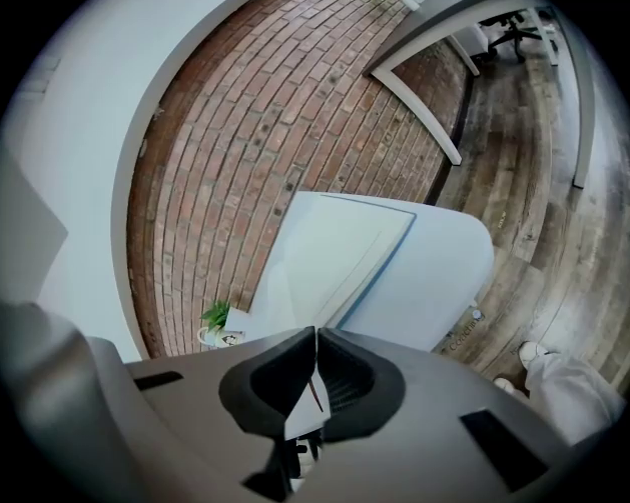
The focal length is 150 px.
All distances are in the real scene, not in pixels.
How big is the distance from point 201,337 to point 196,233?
1.570 feet

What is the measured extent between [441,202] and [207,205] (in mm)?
1324

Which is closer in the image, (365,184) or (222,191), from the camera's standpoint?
(222,191)

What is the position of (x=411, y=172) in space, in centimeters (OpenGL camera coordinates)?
(52.0, 42.9, -69.2)

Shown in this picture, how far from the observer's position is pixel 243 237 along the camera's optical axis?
23.95 inches

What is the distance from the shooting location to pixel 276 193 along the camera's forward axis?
57.9 centimetres

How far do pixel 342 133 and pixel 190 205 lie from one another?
0.693m

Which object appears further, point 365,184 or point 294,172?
point 365,184

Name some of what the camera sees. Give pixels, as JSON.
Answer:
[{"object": "notebook", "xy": [339, 250]}]

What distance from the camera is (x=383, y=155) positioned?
624 mm

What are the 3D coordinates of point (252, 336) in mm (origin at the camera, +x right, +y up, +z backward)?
(-230, -315, -497)

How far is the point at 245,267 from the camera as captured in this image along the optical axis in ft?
2.165

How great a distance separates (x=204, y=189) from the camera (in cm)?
49.8

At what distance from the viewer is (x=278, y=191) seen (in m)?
0.577

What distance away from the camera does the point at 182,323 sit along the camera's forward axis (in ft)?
2.251

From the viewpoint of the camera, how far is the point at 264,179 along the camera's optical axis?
1.794 feet

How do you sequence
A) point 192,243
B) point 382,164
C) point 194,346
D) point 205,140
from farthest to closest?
point 194,346 → point 382,164 → point 192,243 → point 205,140

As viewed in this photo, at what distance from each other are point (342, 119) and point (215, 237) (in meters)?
0.734
